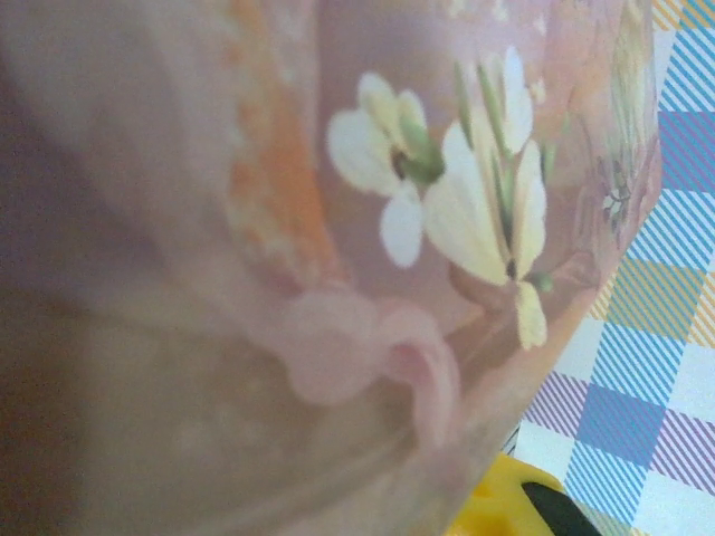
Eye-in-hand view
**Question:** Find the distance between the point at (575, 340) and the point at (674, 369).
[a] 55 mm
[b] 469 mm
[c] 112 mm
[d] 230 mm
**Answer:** [c]

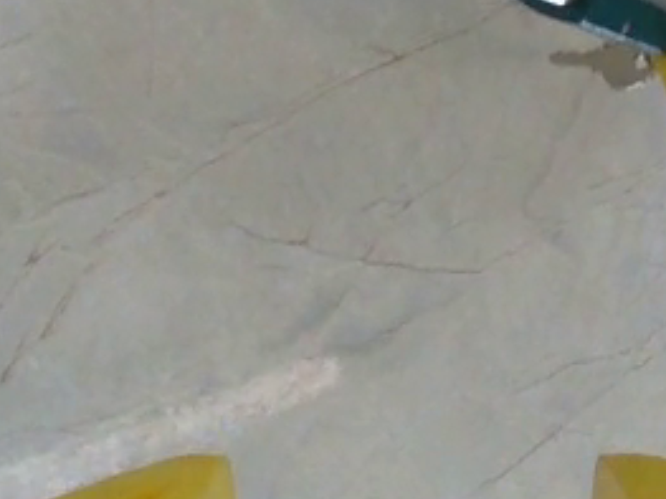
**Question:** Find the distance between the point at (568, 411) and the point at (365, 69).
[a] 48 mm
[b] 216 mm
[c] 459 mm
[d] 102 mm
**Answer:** [d]

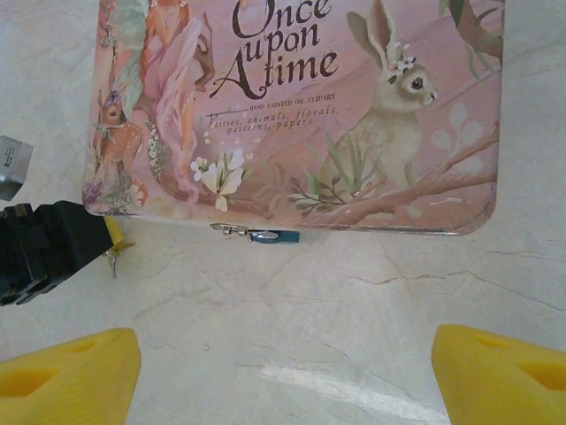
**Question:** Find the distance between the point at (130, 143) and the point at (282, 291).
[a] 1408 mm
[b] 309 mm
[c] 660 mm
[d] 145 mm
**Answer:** [d]

